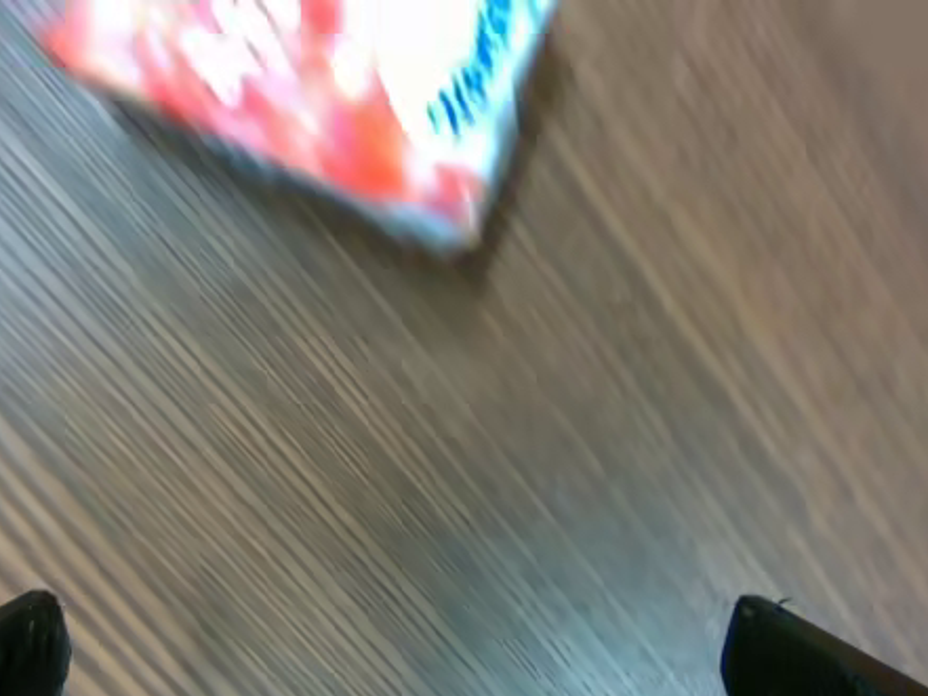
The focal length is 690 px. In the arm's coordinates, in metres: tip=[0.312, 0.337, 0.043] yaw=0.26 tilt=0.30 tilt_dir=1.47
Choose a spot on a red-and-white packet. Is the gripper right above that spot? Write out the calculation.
Red-and-white packet: pixel (356, 91)
Where the gripper would land: (370, 503)
Gap right in the picture ≈ -0.004 m
Gap up in the picture ≈ 0.075 m
Picture right, in the arm's axes = (cos(yaw), sin(yaw)) = (cos(0.26), sin(0.26)) = (0.966, 0.257)
Picture up, in the arm's axes = (-sin(yaw), cos(yaw)) = (-0.257, 0.966)
Move = gap right × picture right + gap up × picture up = -0.004 × (0.966, 0.257) + 0.075 × (-0.257, 0.966) = (-0.023, 0.071) m
Goal = tip + move = (0.312, 0.337) + (-0.023, 0.071) = (0.289, 0.408) m
Distance to move = √((-0.023)² + 0.071²) = 0.075 m
Lined up (within 0.02 m)? 0.075 ≥ 0.02, so no
